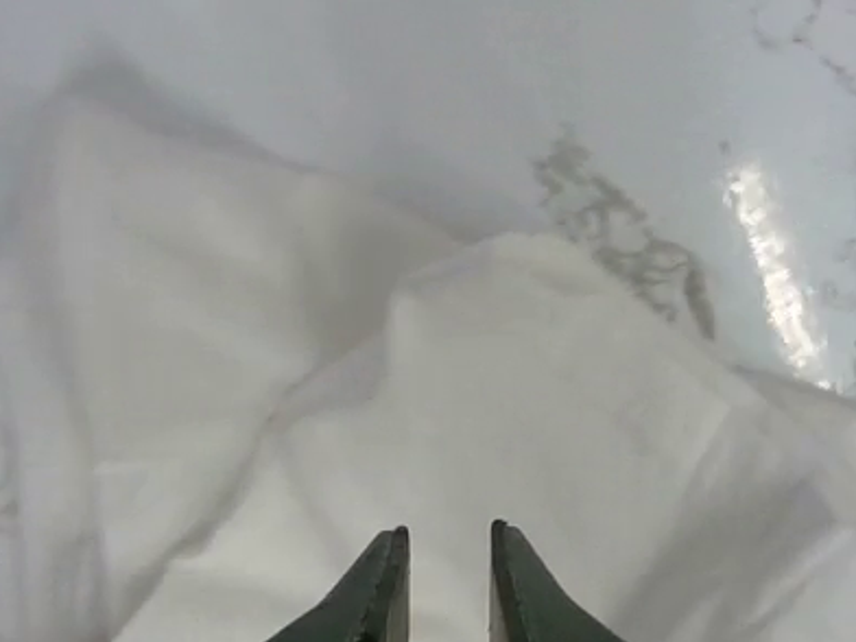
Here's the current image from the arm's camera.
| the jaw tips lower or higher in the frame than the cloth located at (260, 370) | lower |
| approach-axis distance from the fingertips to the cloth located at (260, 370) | 6.8 centimetres |
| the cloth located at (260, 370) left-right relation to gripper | left |
